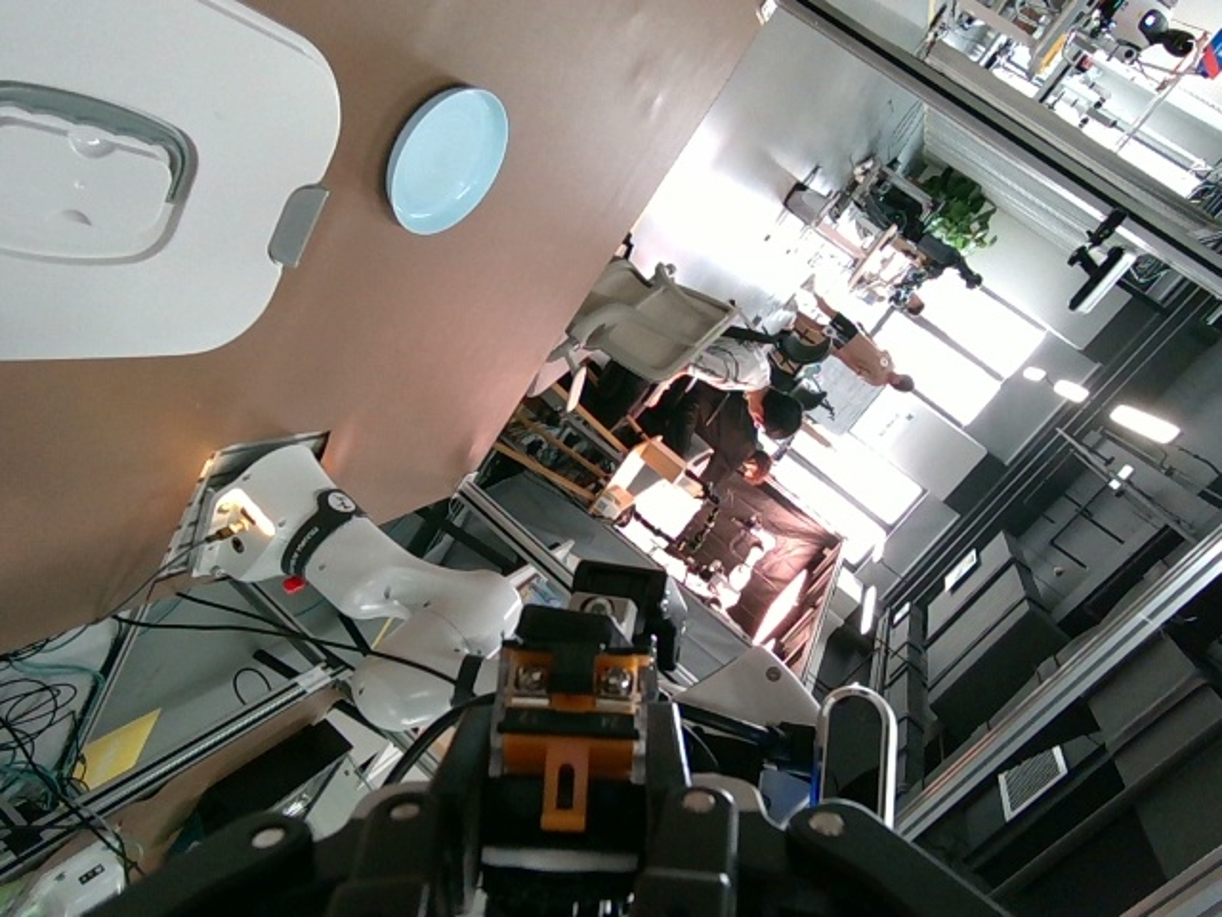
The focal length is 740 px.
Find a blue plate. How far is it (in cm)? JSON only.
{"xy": [447, 153], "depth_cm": 86.1}
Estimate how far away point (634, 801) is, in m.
0.126
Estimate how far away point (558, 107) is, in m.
1.005
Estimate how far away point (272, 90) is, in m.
0.452
